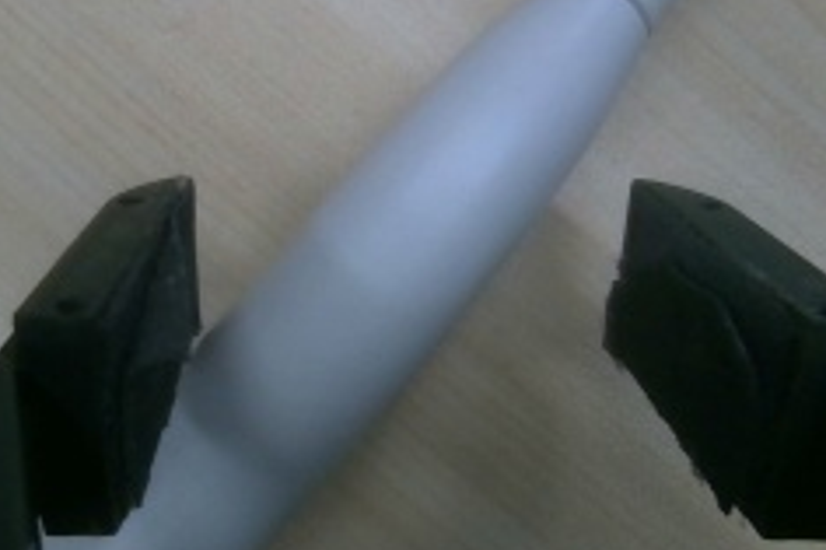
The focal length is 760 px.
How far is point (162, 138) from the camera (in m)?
0.124
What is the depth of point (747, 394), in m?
0.071
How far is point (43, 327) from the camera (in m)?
0.065
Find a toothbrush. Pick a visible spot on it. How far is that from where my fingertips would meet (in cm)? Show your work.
Where the fingertips would meet: at (398, 222), depth: about 11.2 cm
Toothbrush: at (299, 369), depth: about 10.5 cm
Ahead = object depth - fingertip depth = 10.5 - 11.2 = -0.7 cm
Right of the fingertips: about -1.4 cm
Down from the fingertips: about 2.0 cm
Straight-line distance = sqrt(ahead^2 + right^2 + down^2) = sqrt((-0.7)^2 + (-1.4)^2 + 2.0^2) = 2.5 cm
